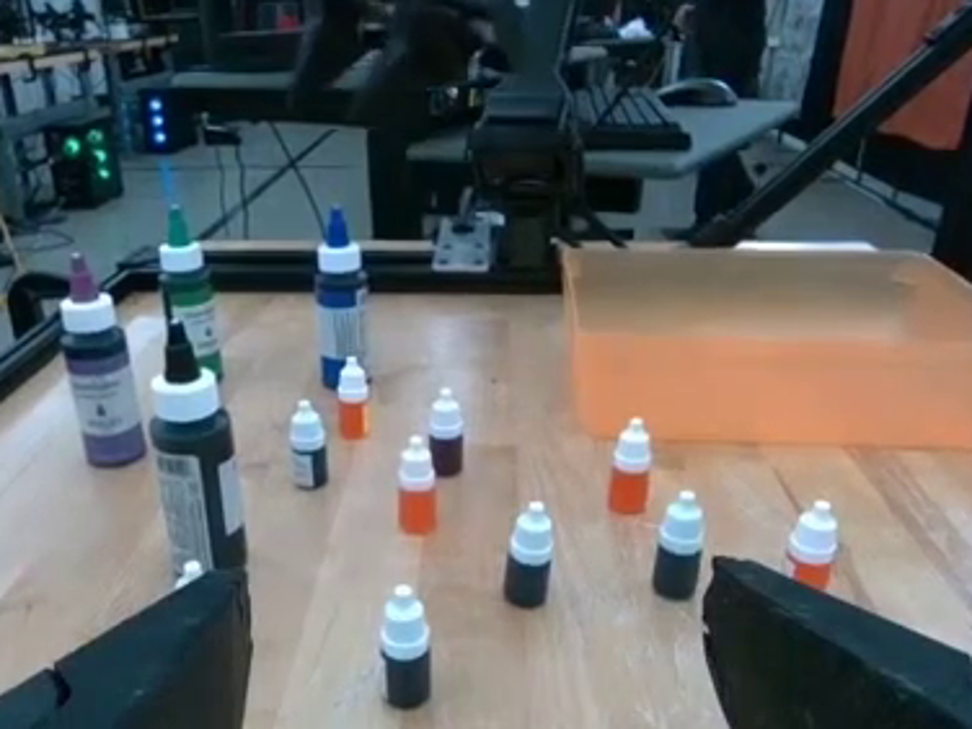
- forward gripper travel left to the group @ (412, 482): 28.5 centimetres
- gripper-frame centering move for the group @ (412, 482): left 0.1 centimetres, down 10.6 centimetres
